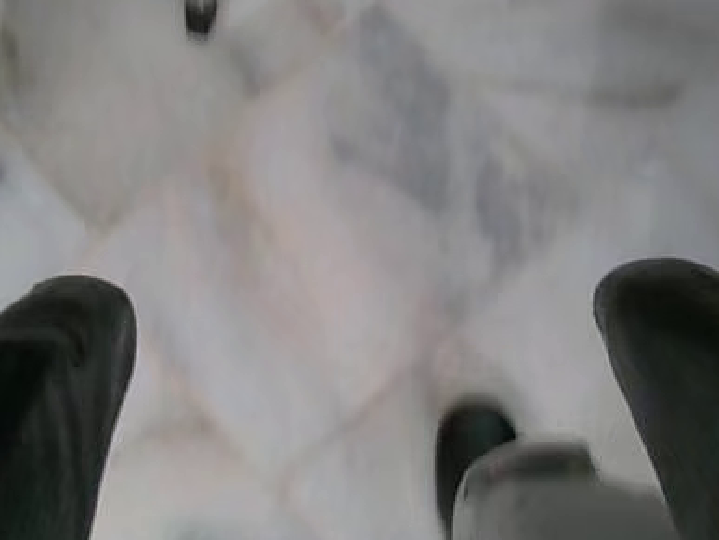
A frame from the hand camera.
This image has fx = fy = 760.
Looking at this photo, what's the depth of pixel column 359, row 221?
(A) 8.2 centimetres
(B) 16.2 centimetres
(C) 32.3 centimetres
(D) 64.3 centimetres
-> D
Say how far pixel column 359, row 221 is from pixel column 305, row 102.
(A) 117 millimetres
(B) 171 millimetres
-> A
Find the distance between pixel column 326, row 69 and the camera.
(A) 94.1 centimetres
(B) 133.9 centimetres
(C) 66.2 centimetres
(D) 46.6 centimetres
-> C
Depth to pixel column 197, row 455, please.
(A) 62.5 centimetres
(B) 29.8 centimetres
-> A
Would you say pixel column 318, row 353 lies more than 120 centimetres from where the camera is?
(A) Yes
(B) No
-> B
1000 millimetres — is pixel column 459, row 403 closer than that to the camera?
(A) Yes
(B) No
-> A
